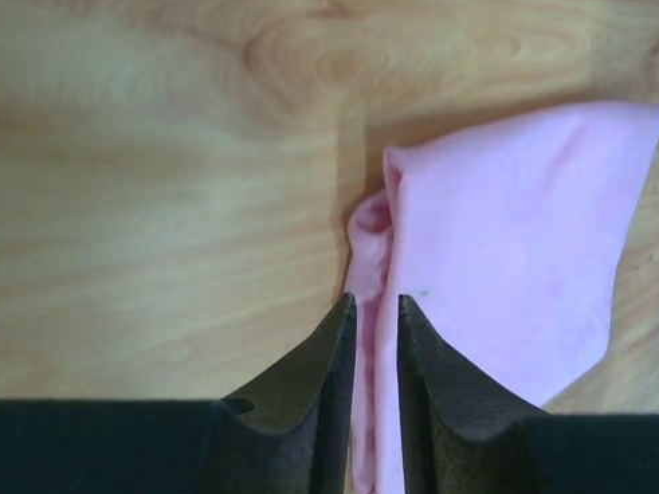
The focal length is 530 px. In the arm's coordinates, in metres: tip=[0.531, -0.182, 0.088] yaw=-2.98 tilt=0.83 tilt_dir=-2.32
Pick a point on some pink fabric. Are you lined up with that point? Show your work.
Pink fabric: pixel (497, 222)
Where the gripper would land, going straight down: (256, 236)
Offset right in the picture ≈ 0.121 m
Offset up in the picture ≈ -0.019 m (measured parallel to the ground, though from here the point appears above the landing spot)
Picture right, in the arm's axes = (cos(yaw), sin(yaw)) = (cos(-2.98), sin(-2.98)) = (-0.987, -0.161)
Picture up, in the arm's axes = (-sin(yaw), cos(yaw)) = (0.161, -0.987)
Move = offset right × picture right + offset up × picture up = 0.121 × (-0.987, -0.161) + (-0.019) × (0.161, -0.987) = (-0.122, -0.001) m
Target = tip + move = (0.531, -0.182) + (-0.122, -0.001) = (0.409, -0.183) m
Length of the move = √((-0.122)² + (-0.001)²) = 0.122 m
Lined up (within 0.02 m)? 0.122 ≥ 0.02, so no
